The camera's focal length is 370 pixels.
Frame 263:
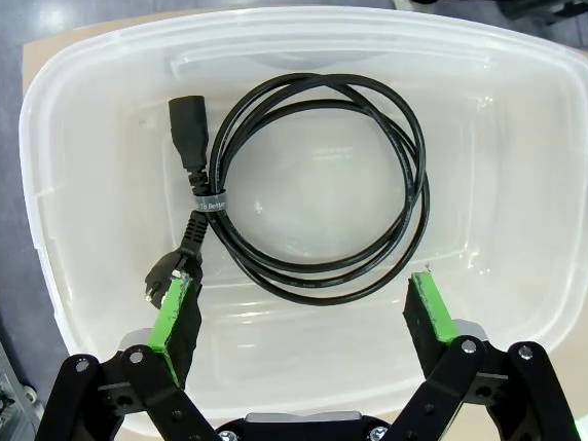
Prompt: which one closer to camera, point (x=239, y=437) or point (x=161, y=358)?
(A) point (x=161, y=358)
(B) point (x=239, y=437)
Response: B

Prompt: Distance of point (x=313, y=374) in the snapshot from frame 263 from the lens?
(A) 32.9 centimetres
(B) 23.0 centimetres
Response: B

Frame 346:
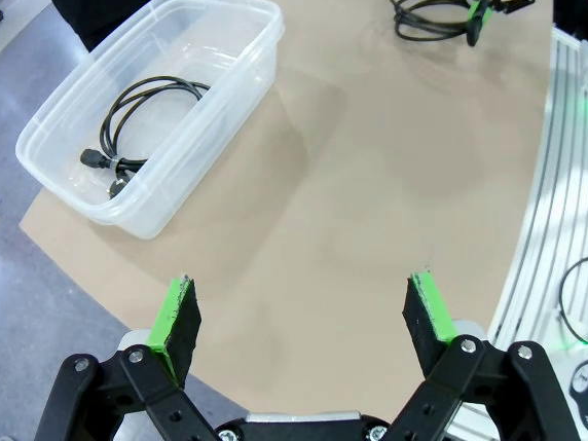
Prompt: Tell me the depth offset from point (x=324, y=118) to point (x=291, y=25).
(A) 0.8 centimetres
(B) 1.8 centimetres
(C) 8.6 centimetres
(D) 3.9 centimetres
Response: C

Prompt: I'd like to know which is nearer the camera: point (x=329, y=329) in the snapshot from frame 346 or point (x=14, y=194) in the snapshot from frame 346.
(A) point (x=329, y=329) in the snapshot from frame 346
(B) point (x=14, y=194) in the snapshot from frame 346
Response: A

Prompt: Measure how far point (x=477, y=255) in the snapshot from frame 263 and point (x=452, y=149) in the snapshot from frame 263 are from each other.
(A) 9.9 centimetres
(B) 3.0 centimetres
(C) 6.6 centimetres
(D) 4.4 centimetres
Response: A

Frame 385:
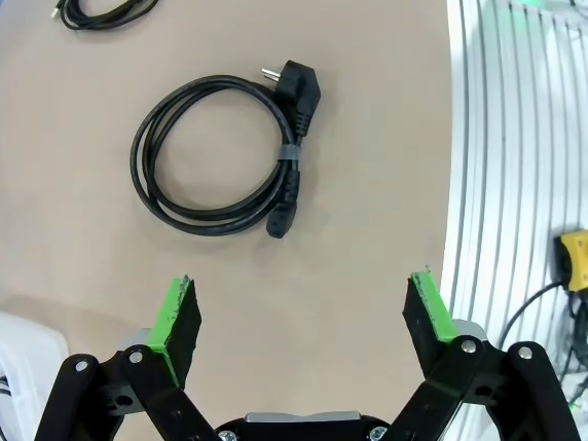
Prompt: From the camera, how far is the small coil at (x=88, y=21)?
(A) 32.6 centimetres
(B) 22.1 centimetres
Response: A

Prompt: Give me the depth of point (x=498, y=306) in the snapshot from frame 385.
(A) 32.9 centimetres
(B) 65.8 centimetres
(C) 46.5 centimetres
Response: C

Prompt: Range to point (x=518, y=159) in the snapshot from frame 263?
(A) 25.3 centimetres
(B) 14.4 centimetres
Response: A

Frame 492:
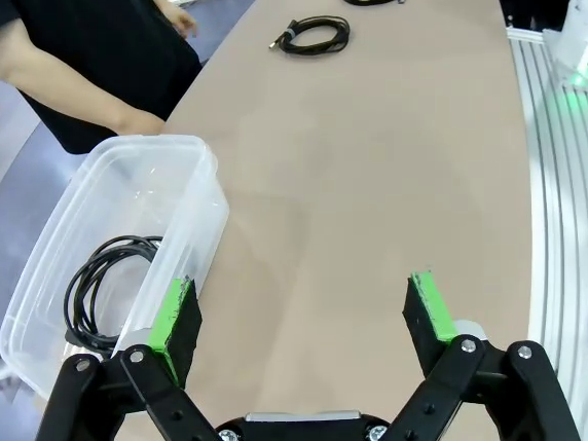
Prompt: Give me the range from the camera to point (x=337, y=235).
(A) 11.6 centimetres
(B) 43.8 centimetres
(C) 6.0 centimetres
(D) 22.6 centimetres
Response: B

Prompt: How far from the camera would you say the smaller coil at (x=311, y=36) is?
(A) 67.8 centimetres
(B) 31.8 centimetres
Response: A

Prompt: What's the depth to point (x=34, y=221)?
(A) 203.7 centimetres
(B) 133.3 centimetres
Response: A

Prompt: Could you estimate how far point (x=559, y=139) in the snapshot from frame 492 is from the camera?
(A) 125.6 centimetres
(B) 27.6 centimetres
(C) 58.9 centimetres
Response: C

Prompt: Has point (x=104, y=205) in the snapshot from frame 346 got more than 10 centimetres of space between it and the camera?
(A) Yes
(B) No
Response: A

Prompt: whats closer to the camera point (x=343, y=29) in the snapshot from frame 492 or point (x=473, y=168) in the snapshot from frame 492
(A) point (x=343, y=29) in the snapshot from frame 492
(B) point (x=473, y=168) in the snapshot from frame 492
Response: B

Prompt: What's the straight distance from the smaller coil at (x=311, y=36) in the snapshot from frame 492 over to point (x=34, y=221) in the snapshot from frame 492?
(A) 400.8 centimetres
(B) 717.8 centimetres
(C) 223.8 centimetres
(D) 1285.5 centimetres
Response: C

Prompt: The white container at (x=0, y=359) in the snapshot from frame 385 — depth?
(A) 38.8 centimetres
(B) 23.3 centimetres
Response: B

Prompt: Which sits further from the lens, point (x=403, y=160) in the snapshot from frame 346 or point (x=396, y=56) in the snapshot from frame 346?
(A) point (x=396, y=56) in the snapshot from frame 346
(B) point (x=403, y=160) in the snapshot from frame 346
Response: A

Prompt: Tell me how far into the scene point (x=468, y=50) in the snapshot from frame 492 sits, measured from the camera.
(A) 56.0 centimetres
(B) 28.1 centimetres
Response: A

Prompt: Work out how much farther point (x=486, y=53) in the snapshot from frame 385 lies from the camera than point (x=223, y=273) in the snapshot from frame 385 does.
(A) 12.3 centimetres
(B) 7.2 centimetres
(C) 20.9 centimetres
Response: A

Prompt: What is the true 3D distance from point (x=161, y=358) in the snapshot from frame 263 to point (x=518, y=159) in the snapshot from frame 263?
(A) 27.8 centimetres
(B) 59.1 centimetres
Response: A

